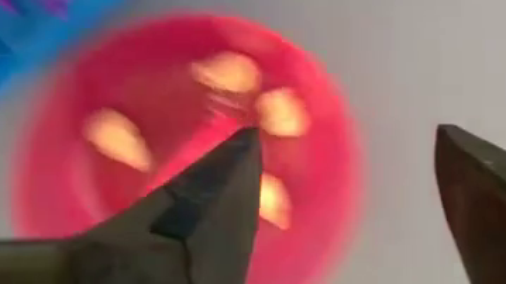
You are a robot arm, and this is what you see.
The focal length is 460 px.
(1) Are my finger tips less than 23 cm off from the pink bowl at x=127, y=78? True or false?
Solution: True.
